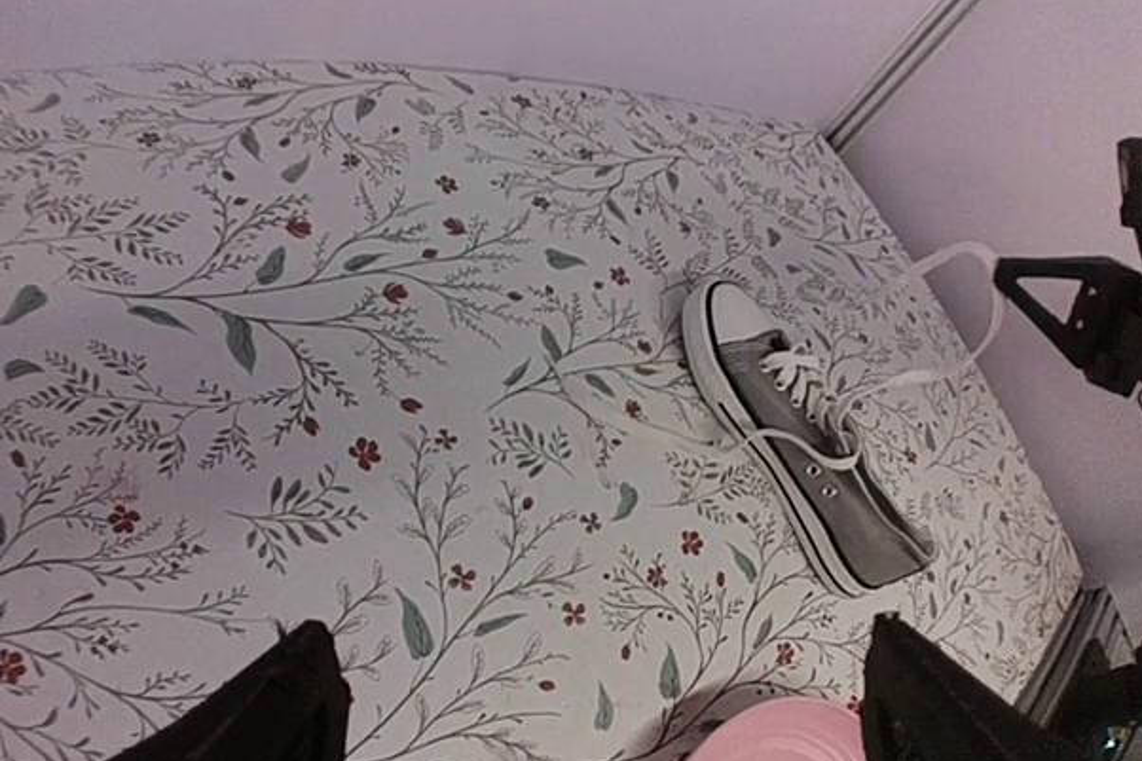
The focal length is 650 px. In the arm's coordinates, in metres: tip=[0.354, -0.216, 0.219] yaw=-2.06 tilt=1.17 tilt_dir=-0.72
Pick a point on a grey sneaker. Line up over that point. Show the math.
Grey sneaker: pixel (761, 382)
Going straight down, the gripper lands at: (372, 713)
Gap right in the image ≈ 0.210 m
Gap up in the image ≈ 0.220 m
Image right, in the arm's axes = (cos(yaw), sin(yaw)) = (cos(-2.06), sin(-2.06)) = (-0.470, -0.883)
Image up, in the arm's axes = (-sin(yaw), cos(yaw)) = (0.883, -0.470)
Move = gap right × image right + gap up × image up = 0.210 × (-0.470, -0.883) + 0.220 × (0.883, -0.470) = (0.096, -0.289) m
Goal = tip + move = (0.354, -0.216) + (0.096, -0.289) = (0.450, -0.505) m
Length of the move = √(0.096² + (-0.289)²) = 0.305 m
Lined up to begin with (within 0.02 m)? 0.305 ≥ 0.02, so no
